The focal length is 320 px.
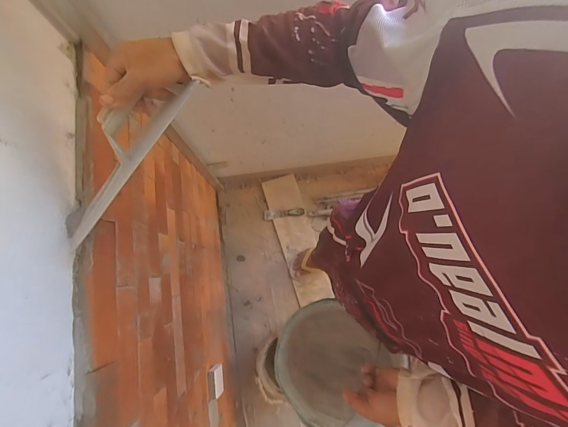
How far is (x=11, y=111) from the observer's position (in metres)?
0.419

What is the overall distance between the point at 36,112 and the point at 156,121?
0.179 m

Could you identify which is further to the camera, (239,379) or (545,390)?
(239,379)

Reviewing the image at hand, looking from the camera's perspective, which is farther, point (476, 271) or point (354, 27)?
point (354, 27)

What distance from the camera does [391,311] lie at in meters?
0.404

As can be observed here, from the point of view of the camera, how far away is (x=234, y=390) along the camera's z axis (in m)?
1.307

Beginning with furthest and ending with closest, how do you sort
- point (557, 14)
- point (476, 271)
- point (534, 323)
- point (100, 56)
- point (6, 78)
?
point (100, 56) > point (6, 78) > point (476, 271) > point (534, 323) > point (557, 14)

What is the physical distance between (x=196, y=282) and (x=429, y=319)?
87.1cm

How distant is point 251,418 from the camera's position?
1.296 m

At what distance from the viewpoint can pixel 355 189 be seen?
1.470 m

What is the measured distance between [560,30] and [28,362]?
1.966 ft

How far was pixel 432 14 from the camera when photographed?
0.253m

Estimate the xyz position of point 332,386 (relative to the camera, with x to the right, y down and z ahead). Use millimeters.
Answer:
(117, 413, 755)

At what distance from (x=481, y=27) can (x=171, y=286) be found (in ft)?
2.553

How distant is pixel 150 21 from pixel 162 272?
0.523m

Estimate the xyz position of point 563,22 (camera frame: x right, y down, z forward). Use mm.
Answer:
(161, -110, 181)

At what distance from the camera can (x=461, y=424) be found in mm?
403

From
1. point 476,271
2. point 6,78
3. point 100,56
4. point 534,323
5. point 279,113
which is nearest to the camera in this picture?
point 534,323

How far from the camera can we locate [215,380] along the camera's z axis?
1.041 meters

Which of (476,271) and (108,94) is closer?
(476,271)

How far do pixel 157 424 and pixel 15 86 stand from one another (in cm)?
64.8

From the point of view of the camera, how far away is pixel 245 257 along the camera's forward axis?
1.415m

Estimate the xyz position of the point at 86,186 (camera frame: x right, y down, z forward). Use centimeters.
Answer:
(-32.6, -4.4, 52.1)
